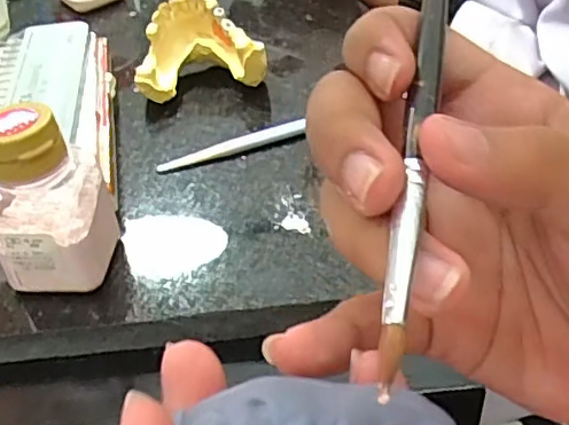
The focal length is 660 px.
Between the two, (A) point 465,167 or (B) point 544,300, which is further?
(B) point 544,300

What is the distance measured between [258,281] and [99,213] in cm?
7.0

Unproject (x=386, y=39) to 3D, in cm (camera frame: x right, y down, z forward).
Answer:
(2.3, -3.9, 15.0)

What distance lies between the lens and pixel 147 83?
1.179ft

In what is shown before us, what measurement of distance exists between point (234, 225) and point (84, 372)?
0.09 meters

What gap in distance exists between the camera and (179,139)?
346 millimetres

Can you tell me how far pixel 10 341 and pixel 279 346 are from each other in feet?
0.56

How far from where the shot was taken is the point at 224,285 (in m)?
0.27

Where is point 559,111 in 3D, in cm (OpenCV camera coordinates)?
(6.6, -2.4, 16.0)

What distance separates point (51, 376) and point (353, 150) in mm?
200

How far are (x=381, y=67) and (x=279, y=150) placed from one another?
0.19m

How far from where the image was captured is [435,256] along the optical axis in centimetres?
12.3

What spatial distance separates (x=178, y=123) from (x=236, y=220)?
3.44 inches

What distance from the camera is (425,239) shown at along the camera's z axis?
0.12 metres

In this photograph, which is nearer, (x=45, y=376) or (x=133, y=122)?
(x=45, y=376)

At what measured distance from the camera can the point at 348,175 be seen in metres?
0.13

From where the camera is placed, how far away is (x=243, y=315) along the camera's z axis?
0.851 ft

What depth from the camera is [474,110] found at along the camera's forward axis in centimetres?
16.4

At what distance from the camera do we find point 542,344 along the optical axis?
168mm

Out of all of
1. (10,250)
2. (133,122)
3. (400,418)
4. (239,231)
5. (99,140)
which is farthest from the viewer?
(133,122)

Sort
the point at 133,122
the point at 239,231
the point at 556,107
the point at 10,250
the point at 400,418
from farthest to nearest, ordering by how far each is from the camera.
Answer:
the point at 133,122 → the point at 239,231 → the point at 10,250 → the point at 556,107 → the point at 400,418

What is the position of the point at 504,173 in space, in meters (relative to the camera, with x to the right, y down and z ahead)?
(0.043, -0.008, 0.129)

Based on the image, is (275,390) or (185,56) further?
(185,56)
